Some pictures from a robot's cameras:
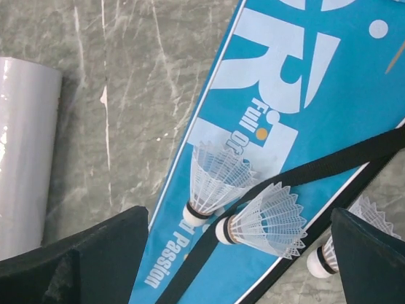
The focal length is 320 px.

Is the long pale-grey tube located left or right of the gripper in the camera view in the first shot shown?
left
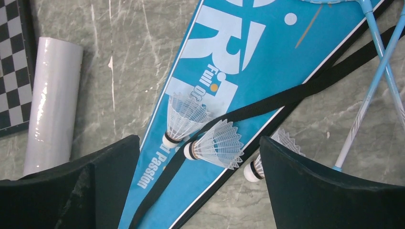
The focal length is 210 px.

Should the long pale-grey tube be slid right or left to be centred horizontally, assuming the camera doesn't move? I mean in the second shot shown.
right
